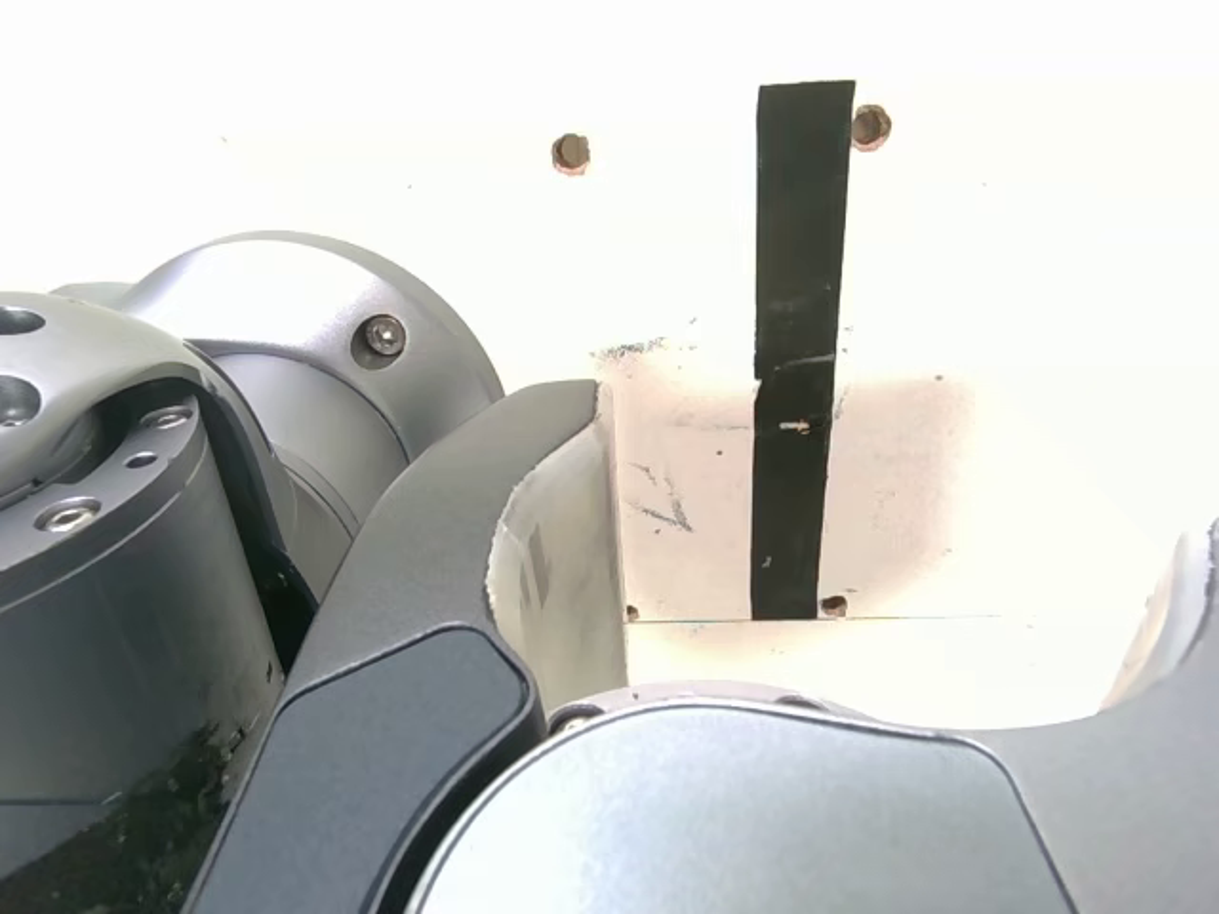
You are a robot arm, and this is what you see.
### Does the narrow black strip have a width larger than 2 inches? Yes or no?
No.

